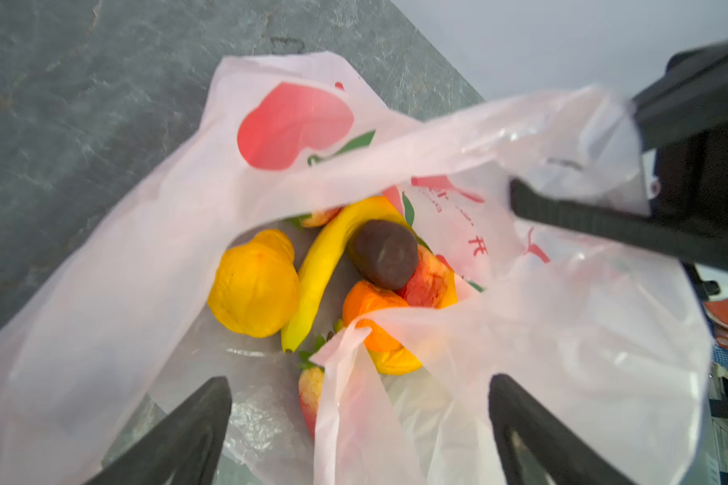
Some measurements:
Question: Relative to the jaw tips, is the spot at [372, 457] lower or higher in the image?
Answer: In the image, the spot at [372, 457] appears lower than the jaw tips.

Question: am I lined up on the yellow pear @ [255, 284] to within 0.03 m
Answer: no

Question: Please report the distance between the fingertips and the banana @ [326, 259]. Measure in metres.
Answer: The fingertips are 0.134 m from the banana @ [326, 259].

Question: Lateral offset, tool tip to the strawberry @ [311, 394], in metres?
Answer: Around 0.029 m left.

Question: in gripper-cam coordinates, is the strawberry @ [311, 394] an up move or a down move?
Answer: Shift down, then it points at the strawberry @ [311, 394].

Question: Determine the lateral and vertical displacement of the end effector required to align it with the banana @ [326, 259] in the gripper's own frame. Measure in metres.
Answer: Aligning the claw with the banana @ [326, 259] in the gripper's frame takes 0.021 m left and 0.027 m down.

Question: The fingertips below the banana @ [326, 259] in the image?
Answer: Yes.

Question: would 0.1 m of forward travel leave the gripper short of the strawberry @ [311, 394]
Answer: no

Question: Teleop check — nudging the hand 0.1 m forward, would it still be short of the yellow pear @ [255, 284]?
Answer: no

